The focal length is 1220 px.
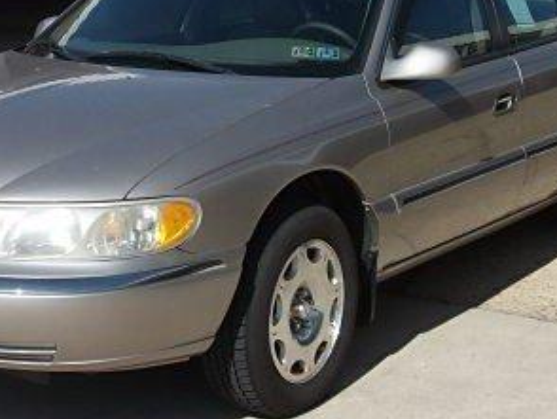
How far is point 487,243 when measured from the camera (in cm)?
626

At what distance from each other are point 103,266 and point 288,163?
77 centimetres

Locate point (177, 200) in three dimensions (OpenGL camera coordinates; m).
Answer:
(-0.30, 0.03, -3.61)

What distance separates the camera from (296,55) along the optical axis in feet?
15.2

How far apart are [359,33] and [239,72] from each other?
0.50 metres

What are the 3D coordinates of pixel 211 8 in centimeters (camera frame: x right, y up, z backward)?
(-27, 82, -497)

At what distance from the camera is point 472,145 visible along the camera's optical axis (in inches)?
196

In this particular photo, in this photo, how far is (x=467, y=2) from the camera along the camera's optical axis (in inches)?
207

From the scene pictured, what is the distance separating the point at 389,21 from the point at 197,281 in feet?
5.11

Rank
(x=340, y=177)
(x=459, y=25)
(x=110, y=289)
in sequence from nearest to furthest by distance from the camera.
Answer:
(x=110, y=289), (x=340, y=177), (x=459, y=25)

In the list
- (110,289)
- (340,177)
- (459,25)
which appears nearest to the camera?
(110,289)

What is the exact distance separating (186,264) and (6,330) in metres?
0.56

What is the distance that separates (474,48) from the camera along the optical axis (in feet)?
17.1

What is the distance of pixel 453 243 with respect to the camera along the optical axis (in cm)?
500

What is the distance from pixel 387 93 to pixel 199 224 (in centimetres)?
120

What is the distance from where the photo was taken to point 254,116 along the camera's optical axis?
13.3 ft

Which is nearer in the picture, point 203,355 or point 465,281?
point 203,355

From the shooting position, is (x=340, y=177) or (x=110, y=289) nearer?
(x=110, y=289)

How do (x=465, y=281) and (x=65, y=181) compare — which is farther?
(x=465, y=281)

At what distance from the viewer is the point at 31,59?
16.5ft

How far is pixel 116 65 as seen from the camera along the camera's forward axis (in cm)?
472

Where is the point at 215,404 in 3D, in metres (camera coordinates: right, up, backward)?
(-0.22, -0.67, -4.22)

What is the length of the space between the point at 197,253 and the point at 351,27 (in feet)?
4.74
